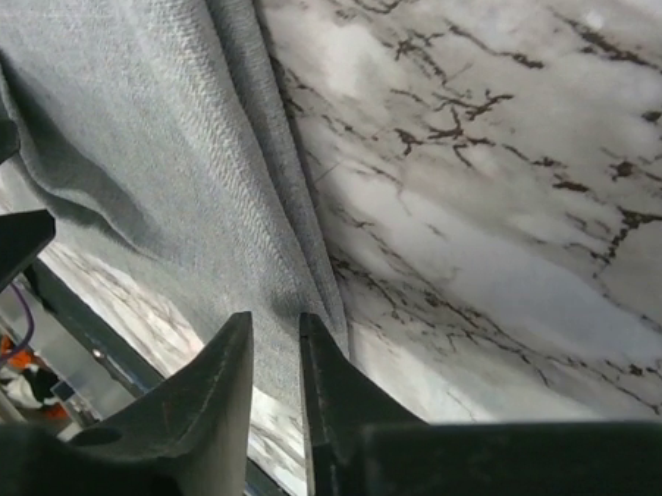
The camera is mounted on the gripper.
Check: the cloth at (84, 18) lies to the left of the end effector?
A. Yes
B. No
A
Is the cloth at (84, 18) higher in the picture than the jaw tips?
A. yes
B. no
A
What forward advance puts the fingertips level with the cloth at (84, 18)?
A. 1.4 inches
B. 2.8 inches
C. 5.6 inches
B
